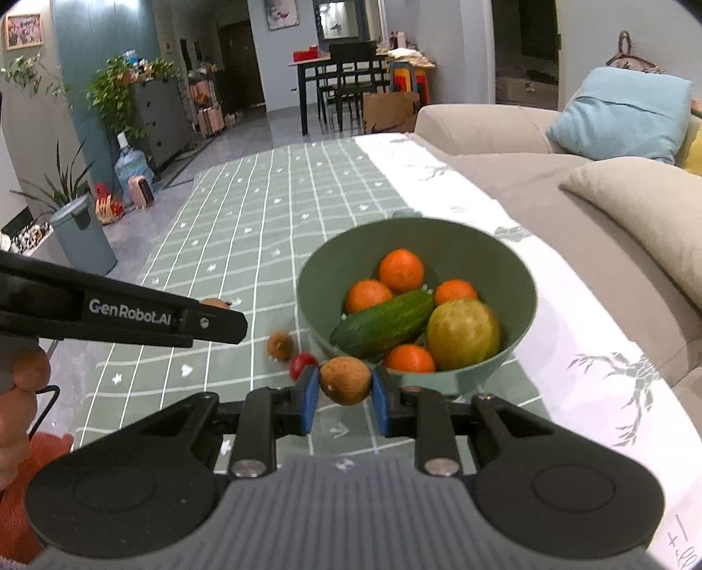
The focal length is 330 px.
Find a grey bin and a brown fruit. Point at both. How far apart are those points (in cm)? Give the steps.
Grey bin: pixel (79, 230), depth ~ 113.9 cm
Brown fruit: pixel (345, 376), depth ~ 13.1 cm
Gap in the image plane ~ 129.8 cm
Depth gap = 113.9 - 13.1 = 100.8 cm
Total distance = sqrt(gap in the image plane**2 + depth gap**2) = sqrt(129.8**2 + 100.8**2) = 164.3 cm
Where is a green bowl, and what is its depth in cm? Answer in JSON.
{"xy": [452, 250], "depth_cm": 32.4}
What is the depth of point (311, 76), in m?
2.85
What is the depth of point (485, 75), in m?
1.85
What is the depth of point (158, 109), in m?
2.41
